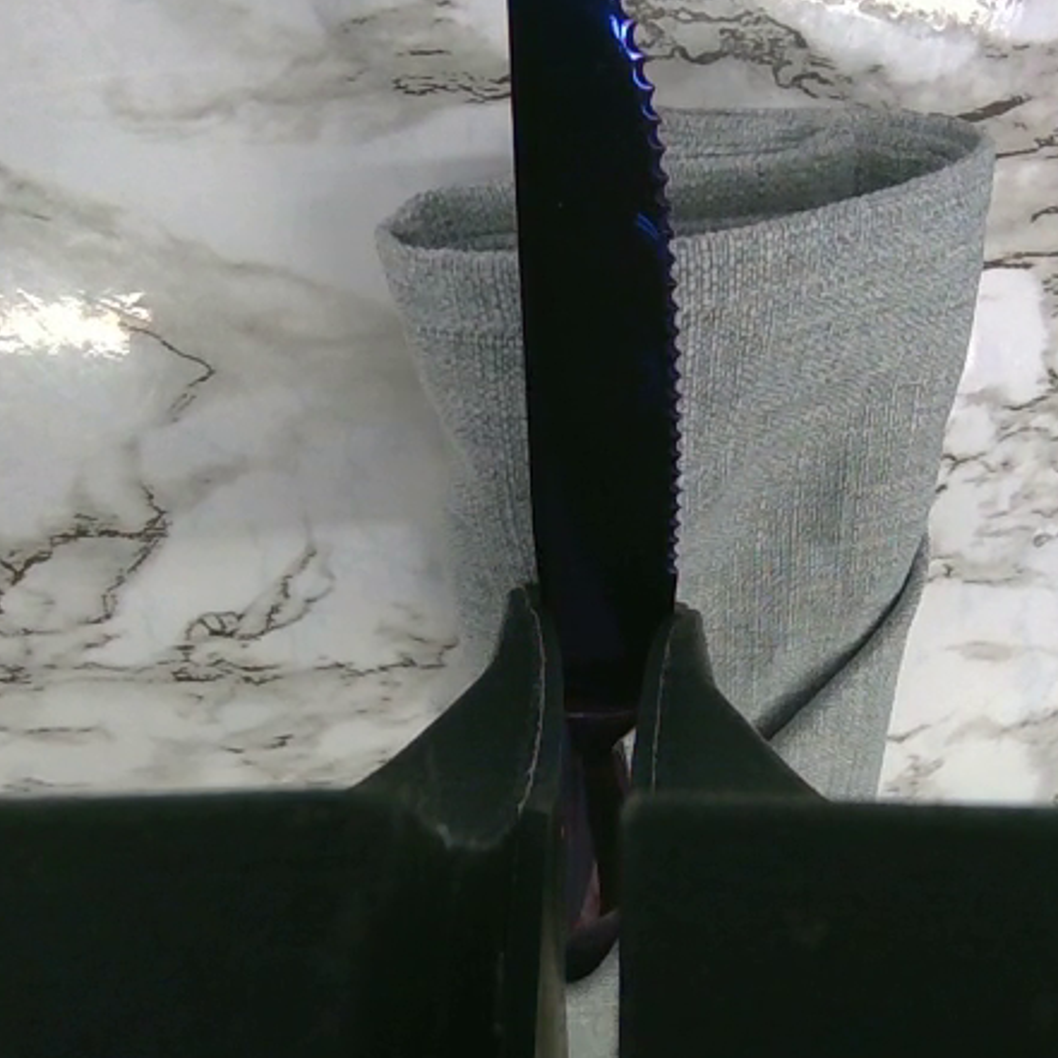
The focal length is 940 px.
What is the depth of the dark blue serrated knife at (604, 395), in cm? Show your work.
Physical size: about 1.8 cm
Edge pixels: (527, 399), (678, 392)
Size in pixels = sqrt((678 - 527)^2 + (399 - 392)^2) = 151 px
Distance = focal length * physical size / size in pixels = 940 * 1.8 / 151 = 11.2 cm
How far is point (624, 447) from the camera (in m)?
0.113
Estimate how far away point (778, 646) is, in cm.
17.5
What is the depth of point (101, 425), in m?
0.141
